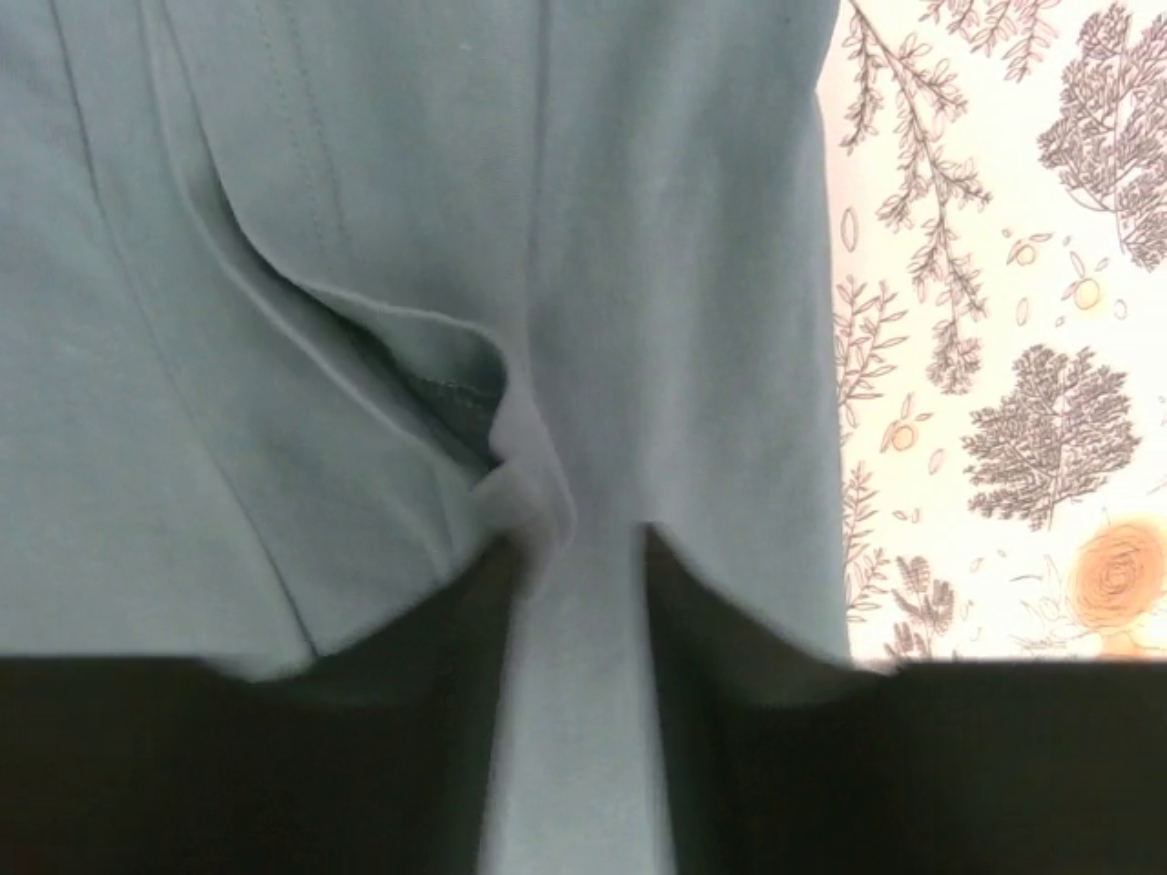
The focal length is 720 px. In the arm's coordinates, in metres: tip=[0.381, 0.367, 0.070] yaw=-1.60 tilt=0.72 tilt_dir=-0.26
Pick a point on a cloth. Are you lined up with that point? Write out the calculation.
Cloth: at (305, 228)
Going straight down, the gripper lands at: (550, 493)
Offset right in the image: about -0.056 m
Offset up in the image: about 0.065 m
Image right, in the arm's axes = (cos(yaw), sin(yaw)) = (cos(-1.60), sin(-1.60)) = (-0.029, -1.000)
Image up, in the arm's axes = (-sin(yaw), cos(yaw)) = (1.000, -0.029)
Move = offset right * image right + offset up * image up = -0.056 * (-0.029, -1.000) + 0.065 * (1.000, -0.029) = (0.067, 0.054) m
Target = tip + move = (0.381, 0.367) + (0.067, 0.054) = (0.448, 0.421) m
Distance to move = sqrt(0.067^2 + 0.054^2) = 0.086 m
Lined up (within 0.02 m)? 0.086 >= 0.02, so no
